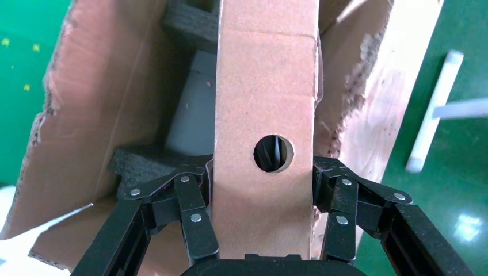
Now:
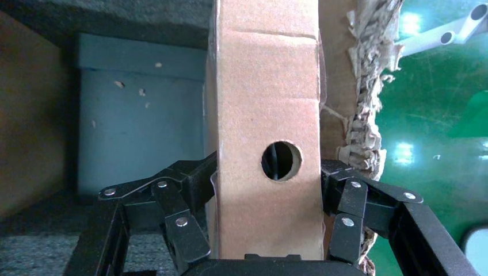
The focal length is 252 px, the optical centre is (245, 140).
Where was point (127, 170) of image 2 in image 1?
[197, 141]
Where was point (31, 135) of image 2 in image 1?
[152, 102]
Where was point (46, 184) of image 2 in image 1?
[149, 135]
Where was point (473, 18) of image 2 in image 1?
out of view
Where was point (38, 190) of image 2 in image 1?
[145, 136]
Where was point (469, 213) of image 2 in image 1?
out of view
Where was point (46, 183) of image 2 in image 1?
[150, 134]
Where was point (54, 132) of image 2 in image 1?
[163, 104]
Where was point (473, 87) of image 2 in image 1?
out of view
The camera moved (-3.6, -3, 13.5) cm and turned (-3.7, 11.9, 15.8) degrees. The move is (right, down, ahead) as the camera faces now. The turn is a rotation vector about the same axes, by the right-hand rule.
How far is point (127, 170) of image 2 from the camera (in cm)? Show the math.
Same point in image 1: (197, 141)
Lens distortion: small
Without the rotation = (197, 141) rotated by (3.7, -11.9, -15.8) degrees = (140, 146)
Disparity in y = 146 - 170 = -24 px
Pixels from centre = 146 - 140 = 6 px
Depth = (focal length · move down - pixels from centre · move ahead) / disparity = (252 · (-3) - 6 · 13.5) / (-24) = (-756 - 81) / (-24) = -837 / (-24) = 34.9 cm
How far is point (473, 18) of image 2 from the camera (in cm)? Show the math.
Same point in image 1: out of view, so can't triangulate
Estimated depth ≈ 62.8 cm
